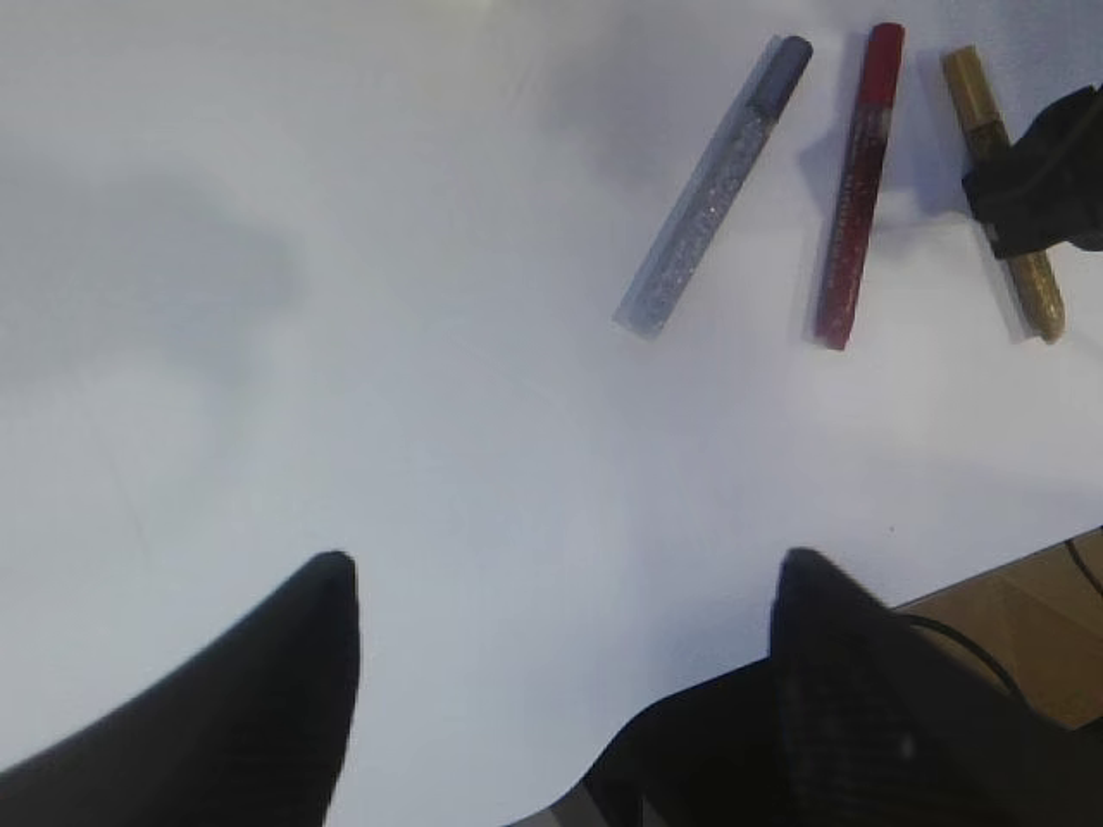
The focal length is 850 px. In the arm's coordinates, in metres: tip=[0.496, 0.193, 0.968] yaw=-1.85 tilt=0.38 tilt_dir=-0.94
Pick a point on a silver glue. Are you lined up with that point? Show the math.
Silver glue: pixel (717, 181)
Spot straight below the gripper: (433, 432)
Gap right in the picture: about 0.110 m
Gap up in the picture: about 0.096 m
Picture right, in the arm's axes = (cos(yaw), sin(yaw)) = (cos(-1.85), sin(-1.85)) = (-0.276, -0.961)
Picture up, in the arm's axes = (-sin(yaw), cos(yaw)) = (0.961, -0.276)
Move = gap right * picture right + gap up * picture up = 0.110 * (-0.276, -0.961) + 0.096 * (0.961, -0.276) = (0.062, -0.132) m
New position = tip + move = (0.496, 0.193) + (0.062, -0.132) = (0.558, 0.061) m
Distance to move = sqrt(0.062^2 + (-0.132)^2) = 0.146 m
Lined up (within 0.02 m)? 0.146 >= 0.02, so no
